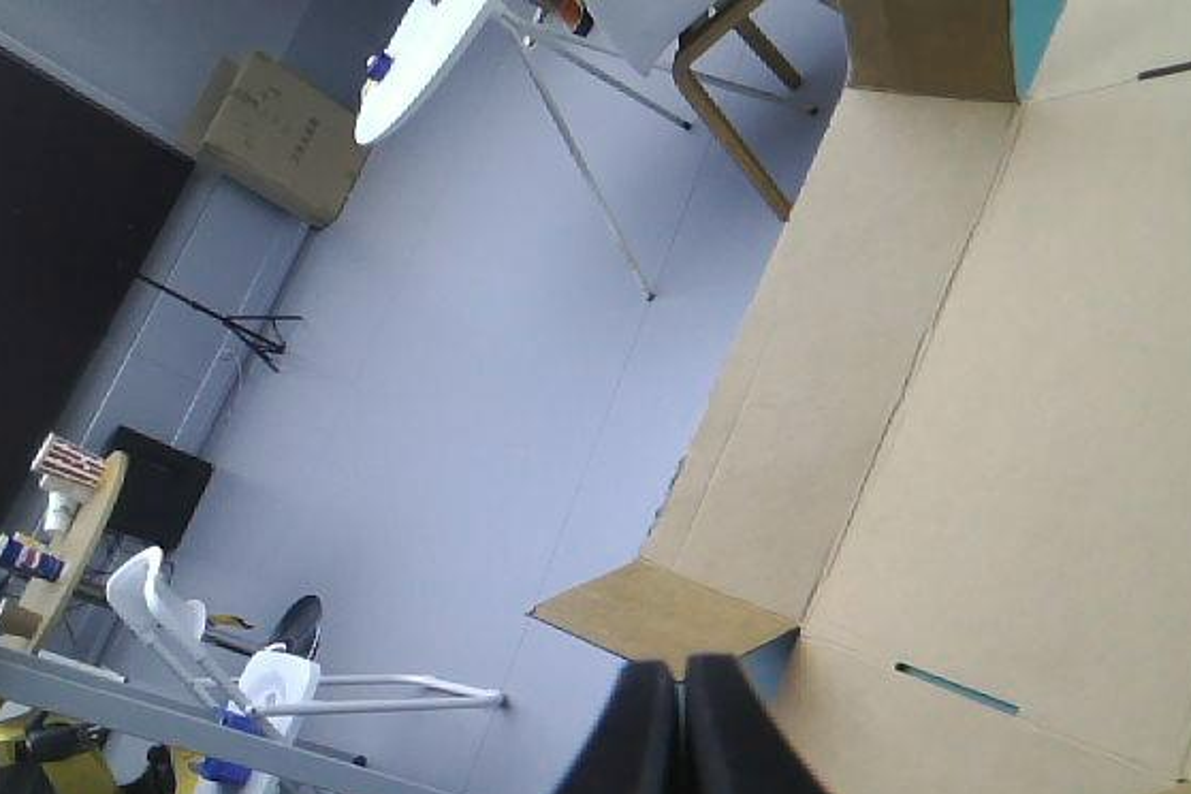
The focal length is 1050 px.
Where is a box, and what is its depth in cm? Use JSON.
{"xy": [263, 126], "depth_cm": 588.6}
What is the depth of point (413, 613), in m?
2.99
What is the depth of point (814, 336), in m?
0.54
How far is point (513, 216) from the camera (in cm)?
379.4
